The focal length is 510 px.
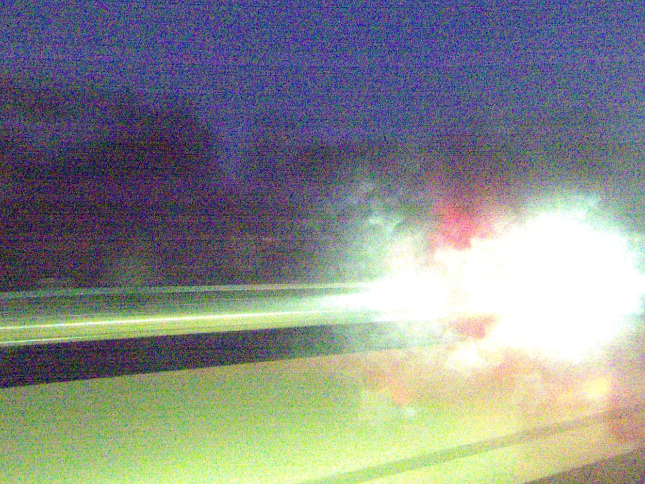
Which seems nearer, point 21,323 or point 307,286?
point 21,323

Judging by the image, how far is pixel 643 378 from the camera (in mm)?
3898

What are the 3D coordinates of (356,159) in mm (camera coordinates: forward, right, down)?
(44923, 3091, -7007)

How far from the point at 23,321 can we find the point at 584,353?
1598 cm

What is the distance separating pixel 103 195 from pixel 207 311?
2792 cm

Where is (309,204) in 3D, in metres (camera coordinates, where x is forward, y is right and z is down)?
(43.51, -1.04, -3.12)

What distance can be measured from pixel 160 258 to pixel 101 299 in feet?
21.7

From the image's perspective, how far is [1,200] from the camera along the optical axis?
35.0 m

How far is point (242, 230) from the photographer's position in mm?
37231

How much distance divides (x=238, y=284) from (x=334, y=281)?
20.0 feet

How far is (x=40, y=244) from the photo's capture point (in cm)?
3042

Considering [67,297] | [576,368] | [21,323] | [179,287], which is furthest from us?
[179,287]

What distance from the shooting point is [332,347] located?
5.22 m

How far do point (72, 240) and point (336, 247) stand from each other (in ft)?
58.2

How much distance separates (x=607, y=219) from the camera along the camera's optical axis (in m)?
61.5

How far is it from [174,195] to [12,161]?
10.8 m

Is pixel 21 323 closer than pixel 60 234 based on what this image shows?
Yes

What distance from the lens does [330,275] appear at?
3635 cm

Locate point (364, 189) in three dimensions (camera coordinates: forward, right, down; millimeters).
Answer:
(42241, 3588, -4223)

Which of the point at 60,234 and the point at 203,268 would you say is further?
the point at 60,234

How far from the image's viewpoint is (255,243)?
37.3 m

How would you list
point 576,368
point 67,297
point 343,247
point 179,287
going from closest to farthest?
point 576,368, point 67,297, point 179,287, point 343,247

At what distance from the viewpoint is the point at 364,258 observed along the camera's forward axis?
39154 millimetres
